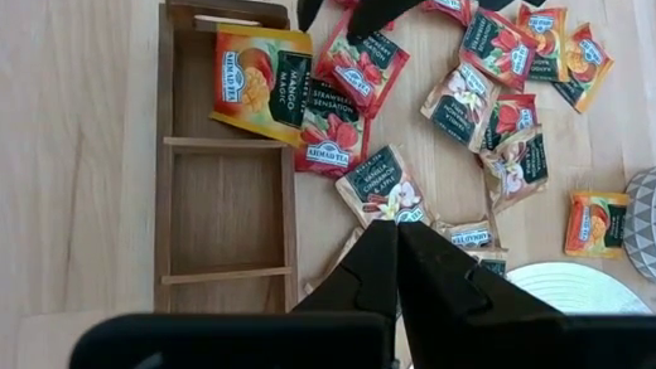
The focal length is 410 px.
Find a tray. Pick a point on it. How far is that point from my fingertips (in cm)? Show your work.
Where the fingertips would meet: at (394, 228), depth ≈ 10.9 cm
Tray: at (225, 243), depth ≈ 27.2 cm
Forward = object depth - fingertip depth = 27.2 - 10.9 = 16.3 cm
Right of the fingertips ≈ -9.7 cm
Down from the fingertips ≈ 3.8 cm
Straight-line distance = √(forward² + right² + down²) = √(16.3² + (-9.7)² + 3.8²) = 19.3 cm
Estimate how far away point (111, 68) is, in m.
0.26
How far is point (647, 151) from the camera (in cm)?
44.9
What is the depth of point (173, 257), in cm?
26.0
